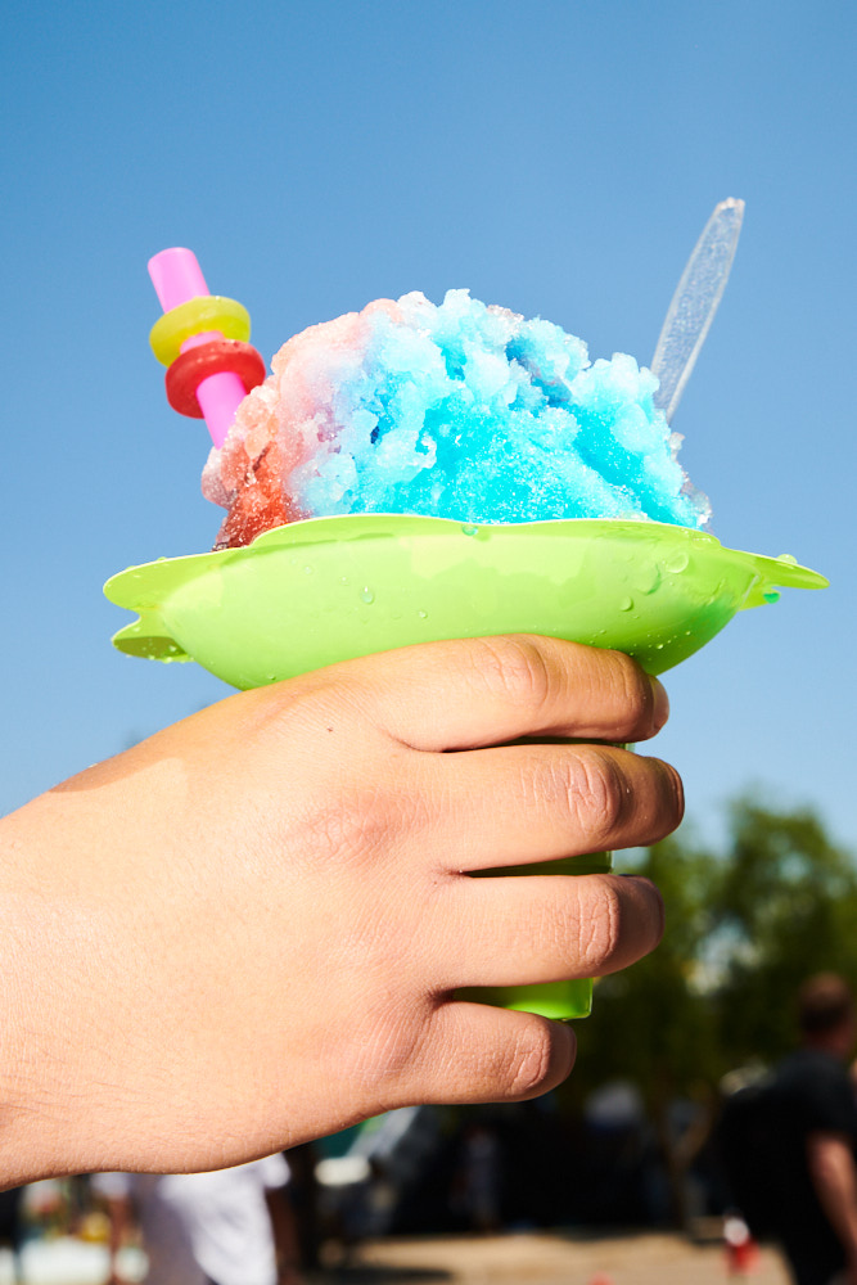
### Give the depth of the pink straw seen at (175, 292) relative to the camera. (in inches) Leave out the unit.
12

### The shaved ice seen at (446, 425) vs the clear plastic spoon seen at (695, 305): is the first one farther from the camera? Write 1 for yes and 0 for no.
0

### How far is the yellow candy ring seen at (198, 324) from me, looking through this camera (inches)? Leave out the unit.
11

